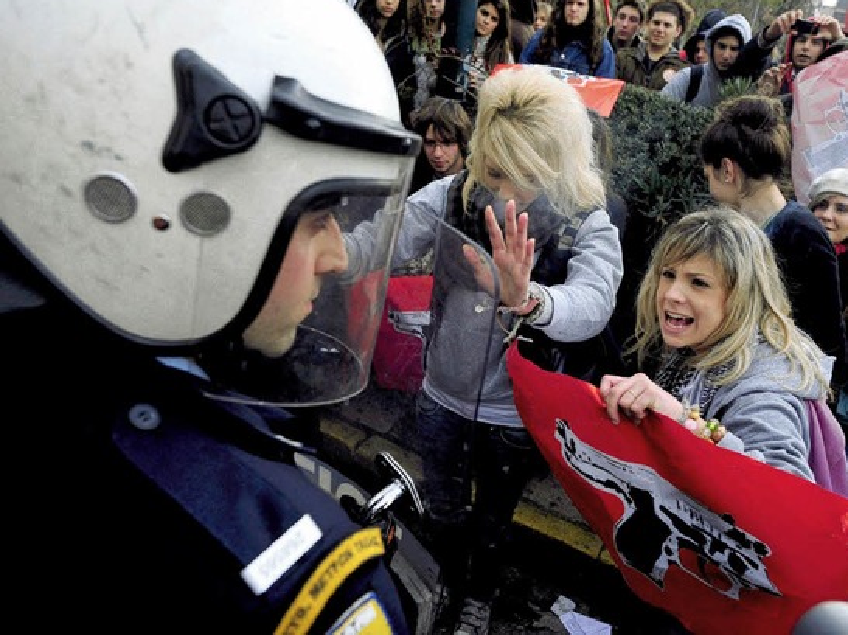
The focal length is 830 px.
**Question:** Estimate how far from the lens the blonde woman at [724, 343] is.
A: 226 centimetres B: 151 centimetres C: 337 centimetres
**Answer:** B

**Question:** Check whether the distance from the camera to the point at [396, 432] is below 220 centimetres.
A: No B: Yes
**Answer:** B

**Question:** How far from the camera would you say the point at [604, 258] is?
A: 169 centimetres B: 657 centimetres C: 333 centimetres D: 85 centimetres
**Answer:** A

